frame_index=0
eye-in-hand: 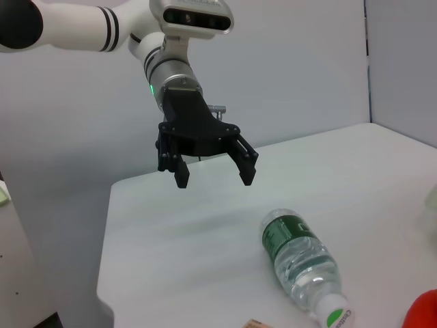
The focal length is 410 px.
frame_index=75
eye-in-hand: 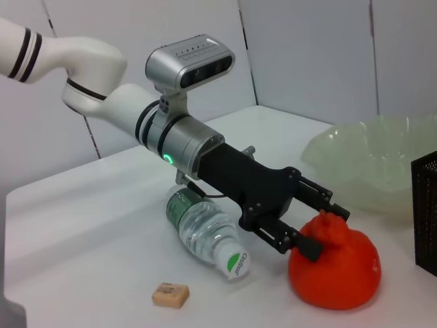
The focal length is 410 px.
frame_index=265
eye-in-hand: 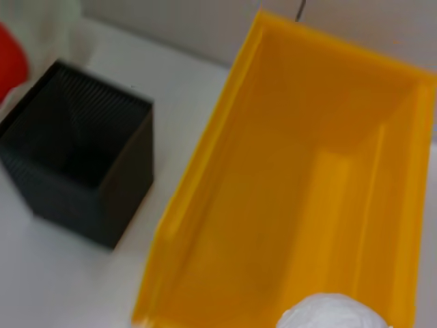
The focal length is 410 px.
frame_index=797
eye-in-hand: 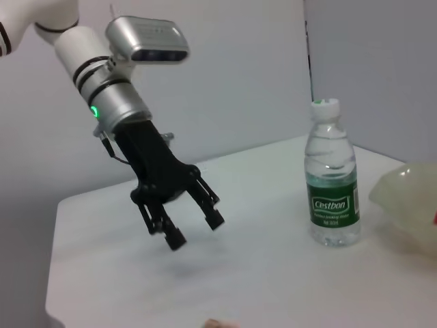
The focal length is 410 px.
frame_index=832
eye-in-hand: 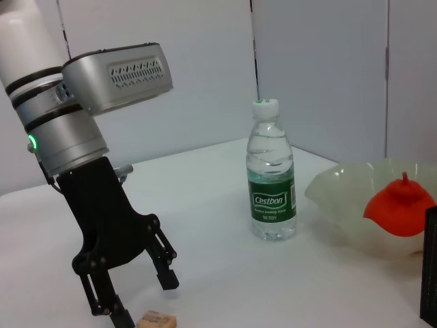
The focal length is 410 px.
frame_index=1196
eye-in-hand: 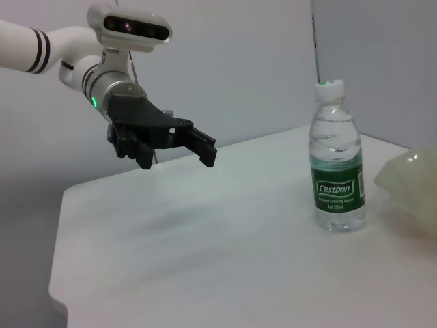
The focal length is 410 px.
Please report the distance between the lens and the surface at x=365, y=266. 0.436 m
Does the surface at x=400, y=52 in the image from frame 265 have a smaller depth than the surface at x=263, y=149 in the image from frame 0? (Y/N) Y
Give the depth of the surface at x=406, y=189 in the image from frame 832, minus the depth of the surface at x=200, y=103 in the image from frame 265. 0.066 m
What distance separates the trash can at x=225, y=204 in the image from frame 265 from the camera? 0.359 m
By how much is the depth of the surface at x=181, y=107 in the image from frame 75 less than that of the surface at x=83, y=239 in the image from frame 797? 0.231 m
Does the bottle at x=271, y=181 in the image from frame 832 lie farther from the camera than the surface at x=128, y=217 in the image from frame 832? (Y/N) Y
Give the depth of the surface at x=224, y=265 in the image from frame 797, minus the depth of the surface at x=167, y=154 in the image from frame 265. 0.137 m
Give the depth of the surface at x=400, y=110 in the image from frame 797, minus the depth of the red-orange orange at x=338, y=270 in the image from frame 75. 0.349 m
